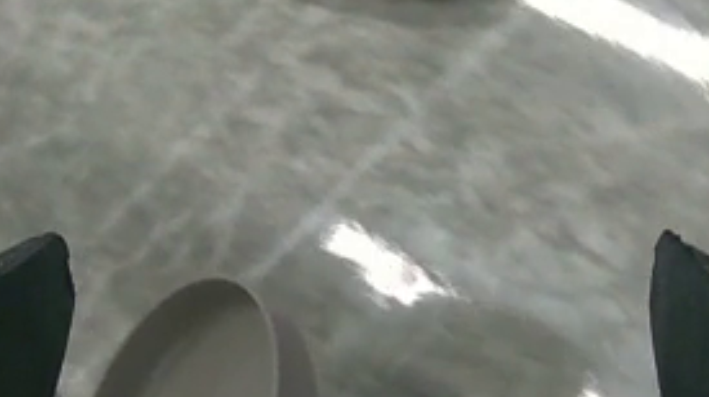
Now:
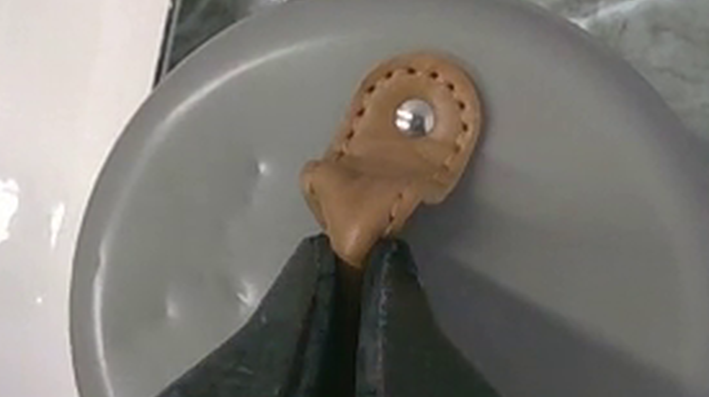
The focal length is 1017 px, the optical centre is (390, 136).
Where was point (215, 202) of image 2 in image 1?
out of view
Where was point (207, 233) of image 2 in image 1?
out of view
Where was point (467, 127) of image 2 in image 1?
out of view
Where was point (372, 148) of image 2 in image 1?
out of view
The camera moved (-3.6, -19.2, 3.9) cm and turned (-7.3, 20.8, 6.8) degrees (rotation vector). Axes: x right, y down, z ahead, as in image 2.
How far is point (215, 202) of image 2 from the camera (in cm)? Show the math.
Match in image 1: out of view, so can't triangulate
Depth ≈ 15.9 cm
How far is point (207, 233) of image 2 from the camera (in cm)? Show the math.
Match in image 1: out of view, so can't triangulate
Depth ≈ 15.9 cm
